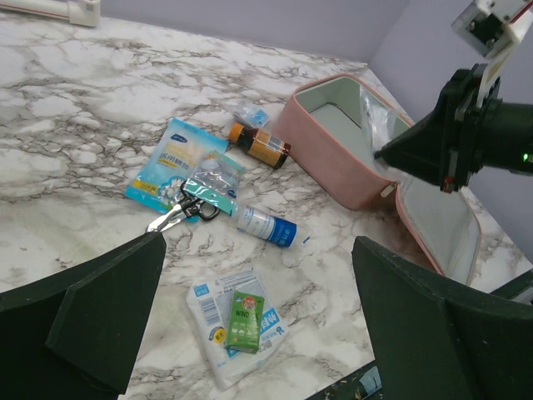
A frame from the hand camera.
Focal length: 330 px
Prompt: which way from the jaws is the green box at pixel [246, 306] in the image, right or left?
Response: Left.

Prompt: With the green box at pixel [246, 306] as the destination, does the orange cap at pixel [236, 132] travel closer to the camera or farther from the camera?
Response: Closer.

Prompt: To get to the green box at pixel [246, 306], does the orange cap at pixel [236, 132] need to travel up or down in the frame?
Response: Down.

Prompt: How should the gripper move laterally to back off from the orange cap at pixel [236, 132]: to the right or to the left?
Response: Right.

